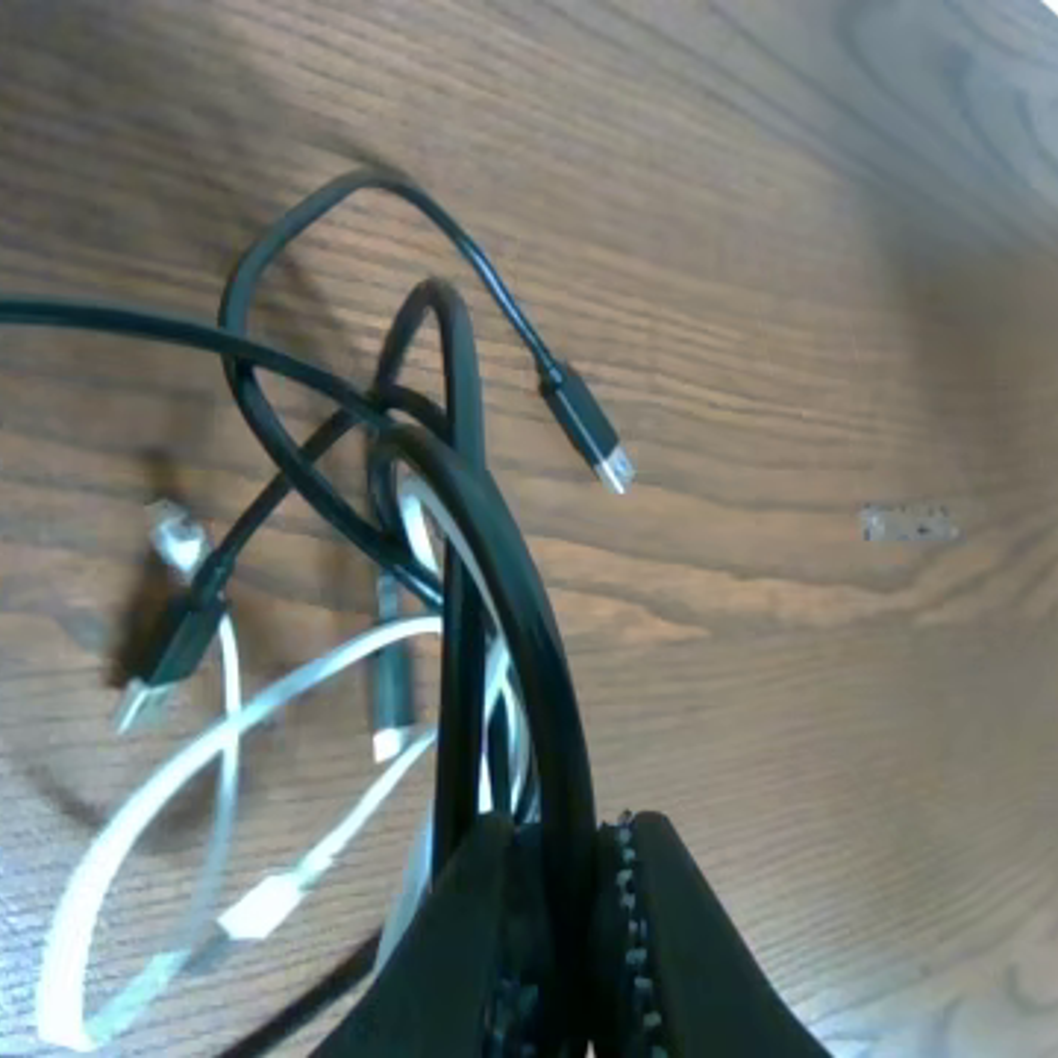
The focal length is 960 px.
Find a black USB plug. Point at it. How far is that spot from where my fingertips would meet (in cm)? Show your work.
Where the fingertips would meet: pixel (564, 868), depth ≈ 9.5 cm
Black USB plug: pixel (589, 430), depth ≈ 30.3 cm
Ahead = object depth - fingertip depth = 30.3 - 9.5 = 20.8 cm
Right of the fingertips ≈ 0.6 cm
Down from the fingertips ≈ -6.5 cm
Total distance = √(ahead² + right² + down²) = √(20.8² + 0.6² + (-6.5)²) = 21.8 cm
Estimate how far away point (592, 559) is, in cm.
30.9
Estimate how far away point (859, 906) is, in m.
0.406
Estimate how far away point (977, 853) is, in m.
0.472
